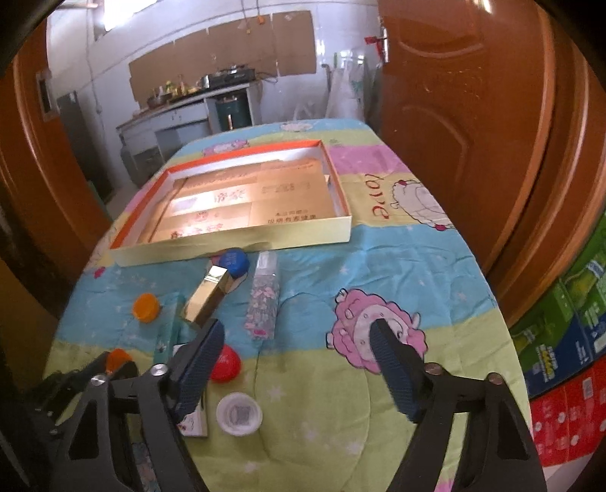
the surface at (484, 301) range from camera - 6.7 inches
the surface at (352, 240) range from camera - 9.3 inches
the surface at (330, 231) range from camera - 8.8 inches
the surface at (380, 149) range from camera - 16.1 inches
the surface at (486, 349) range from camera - 5.5 inches
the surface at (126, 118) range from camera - 63.9 inches
